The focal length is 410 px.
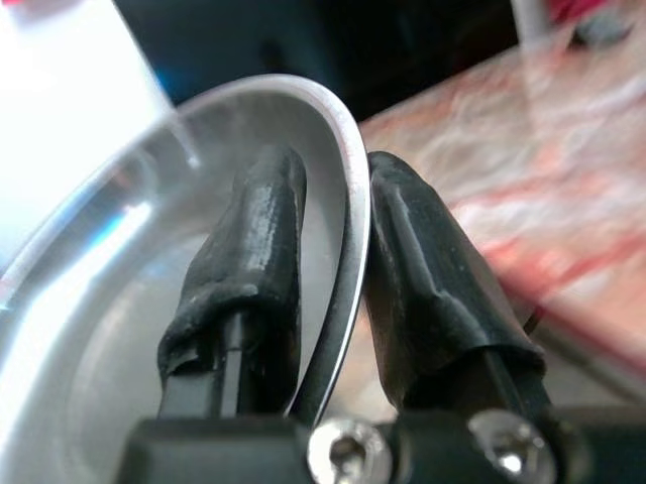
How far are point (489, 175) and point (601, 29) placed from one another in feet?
1.29

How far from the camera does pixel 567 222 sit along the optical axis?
272 millimetres

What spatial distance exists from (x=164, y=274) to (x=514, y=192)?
0.918 feet

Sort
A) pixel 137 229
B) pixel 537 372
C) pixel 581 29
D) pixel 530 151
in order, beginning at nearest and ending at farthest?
pixel 537 372, pixel 137 229, pixel 530 151, pixel 581 29

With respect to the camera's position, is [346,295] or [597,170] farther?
[597,170]

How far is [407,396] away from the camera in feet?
0.21

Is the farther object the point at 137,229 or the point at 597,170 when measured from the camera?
the point at 597,170

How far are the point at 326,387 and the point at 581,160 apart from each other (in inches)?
13.74

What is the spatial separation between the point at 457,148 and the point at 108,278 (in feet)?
1.31

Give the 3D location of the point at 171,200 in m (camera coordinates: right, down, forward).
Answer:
(-0.073, -0.016, 0.200)

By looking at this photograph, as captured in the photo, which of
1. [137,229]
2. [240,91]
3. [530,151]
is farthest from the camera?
[530,151]

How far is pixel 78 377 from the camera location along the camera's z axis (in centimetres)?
17.2

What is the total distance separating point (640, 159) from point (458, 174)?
14.8 centimetres

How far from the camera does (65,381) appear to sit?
0.566 feet

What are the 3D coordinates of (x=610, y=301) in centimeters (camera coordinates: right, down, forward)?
(14.6, 3.5, 20.4)

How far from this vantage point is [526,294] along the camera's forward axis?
0.24m

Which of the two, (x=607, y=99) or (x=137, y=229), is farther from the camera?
(x=607, y=99)

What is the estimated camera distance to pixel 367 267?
0.07 meters

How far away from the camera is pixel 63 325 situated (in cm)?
18.9

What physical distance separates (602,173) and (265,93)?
27.5 cm

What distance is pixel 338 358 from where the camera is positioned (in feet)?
0.22

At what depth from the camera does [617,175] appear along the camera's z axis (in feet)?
0.96

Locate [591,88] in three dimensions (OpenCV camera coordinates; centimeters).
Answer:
(30.0, -15.9, 44.8)
